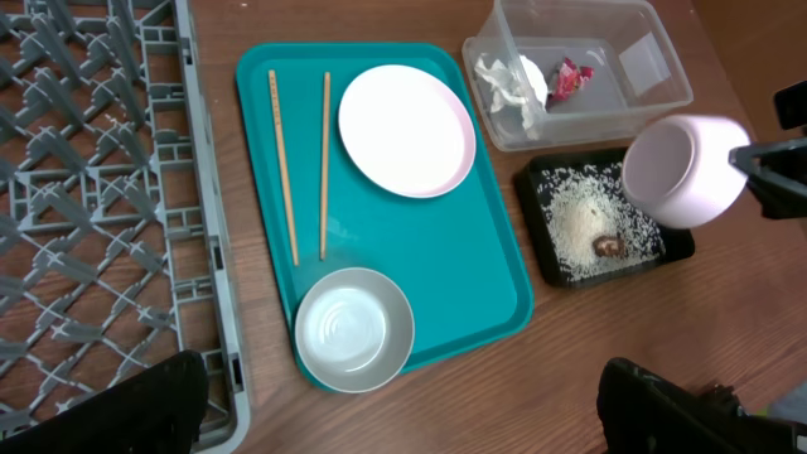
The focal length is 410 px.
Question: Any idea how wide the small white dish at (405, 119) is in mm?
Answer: approx. 186 millimetres

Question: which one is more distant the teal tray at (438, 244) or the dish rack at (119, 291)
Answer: the teal tray

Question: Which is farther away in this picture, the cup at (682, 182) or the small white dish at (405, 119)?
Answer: the small white dish

